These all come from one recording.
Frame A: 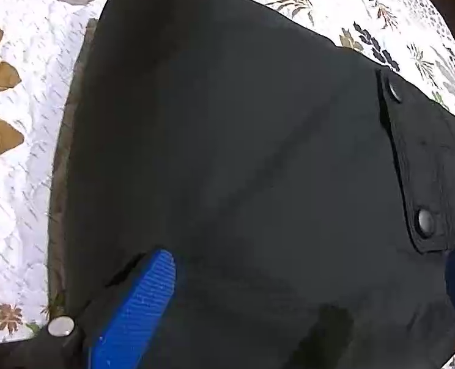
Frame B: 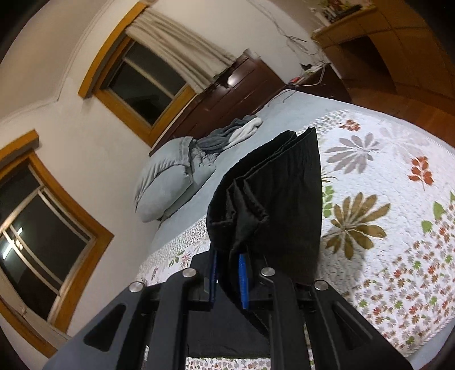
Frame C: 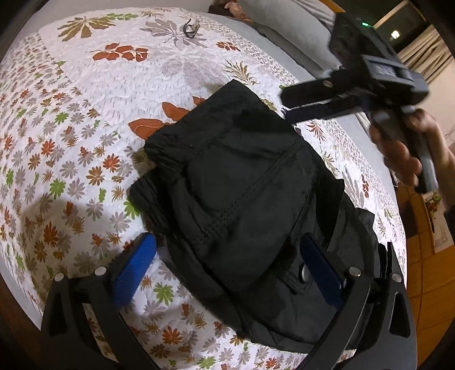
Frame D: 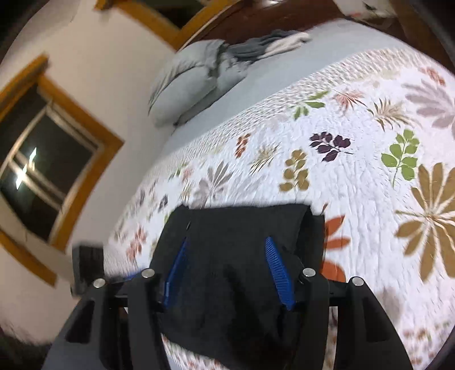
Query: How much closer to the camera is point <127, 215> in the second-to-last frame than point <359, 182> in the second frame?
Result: 0.206 m.
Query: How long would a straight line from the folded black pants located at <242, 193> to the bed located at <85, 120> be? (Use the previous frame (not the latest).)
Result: 0.139 m.
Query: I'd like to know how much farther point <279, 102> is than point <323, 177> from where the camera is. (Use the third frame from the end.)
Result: 0.897 m.
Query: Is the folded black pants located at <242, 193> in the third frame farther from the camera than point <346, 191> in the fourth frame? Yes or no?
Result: No.
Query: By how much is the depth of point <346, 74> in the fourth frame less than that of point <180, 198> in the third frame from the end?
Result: 1.125 m.
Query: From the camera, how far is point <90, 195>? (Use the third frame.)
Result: 0.088 m.
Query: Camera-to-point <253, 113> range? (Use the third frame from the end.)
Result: 1.711 m.
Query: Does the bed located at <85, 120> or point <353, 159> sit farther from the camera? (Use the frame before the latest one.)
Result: Point <353, 159>.
